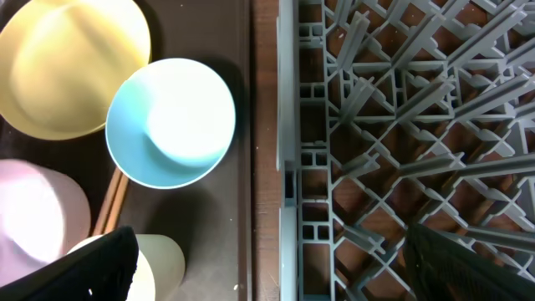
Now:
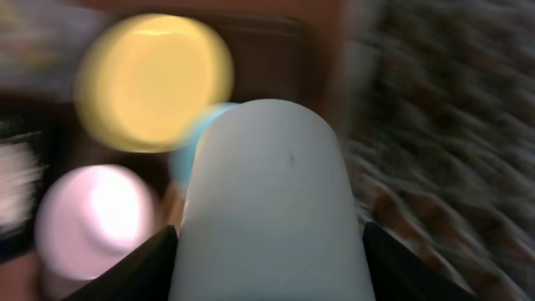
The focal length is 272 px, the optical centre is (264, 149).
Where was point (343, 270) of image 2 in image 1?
moved
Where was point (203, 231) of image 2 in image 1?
moved
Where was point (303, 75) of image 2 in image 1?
[241, 24]
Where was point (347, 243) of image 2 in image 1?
moved
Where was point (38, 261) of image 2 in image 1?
out of view
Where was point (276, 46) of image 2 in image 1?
out of view
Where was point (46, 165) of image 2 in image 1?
out of view
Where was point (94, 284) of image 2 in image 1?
on the gripper
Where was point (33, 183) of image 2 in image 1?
out of view
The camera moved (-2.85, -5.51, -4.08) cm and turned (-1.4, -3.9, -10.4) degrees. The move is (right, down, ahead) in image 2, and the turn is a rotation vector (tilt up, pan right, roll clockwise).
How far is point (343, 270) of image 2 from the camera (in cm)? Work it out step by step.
In image 1: it moved, so can't triangulate
Depth ≈ 7.0 cm
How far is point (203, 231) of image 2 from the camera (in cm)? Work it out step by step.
In image 1: it moved, so can't triangulate
Depth ≈ 7.7 cm
